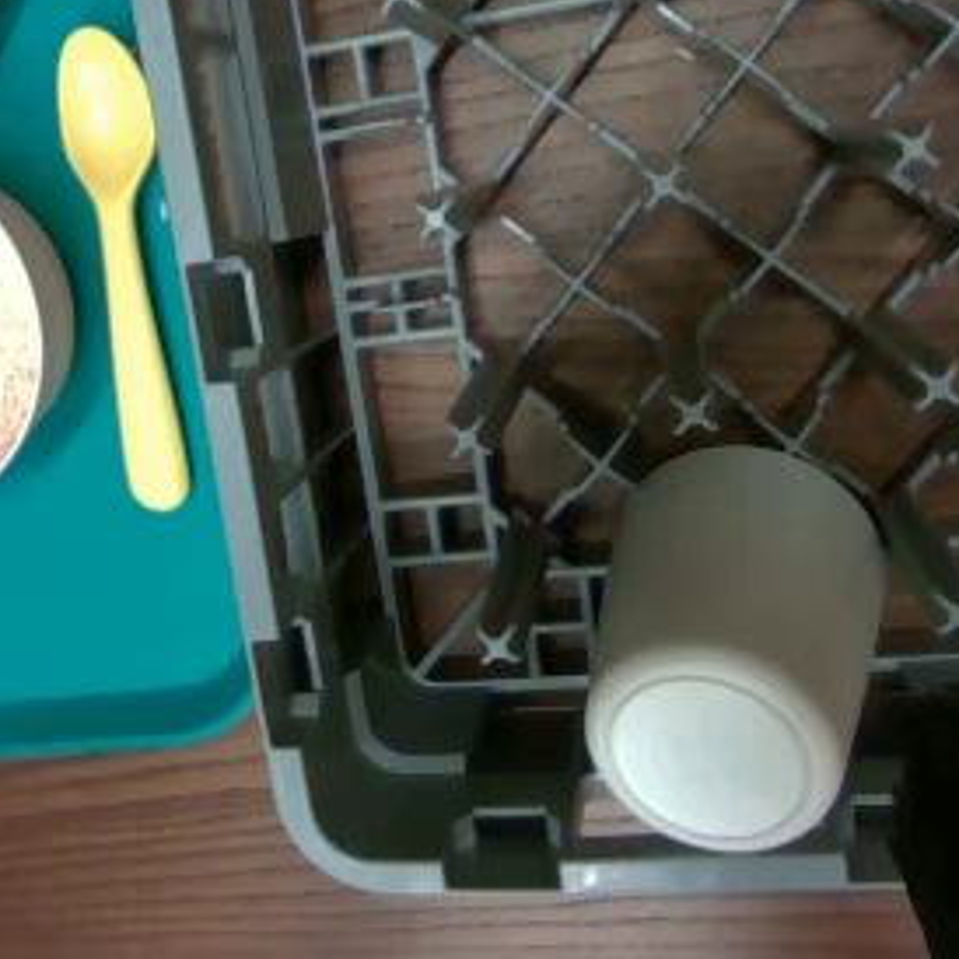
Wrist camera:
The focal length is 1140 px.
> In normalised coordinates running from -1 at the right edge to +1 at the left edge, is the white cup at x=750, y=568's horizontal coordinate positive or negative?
Negative
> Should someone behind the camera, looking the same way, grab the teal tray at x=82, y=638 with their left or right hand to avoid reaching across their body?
Left
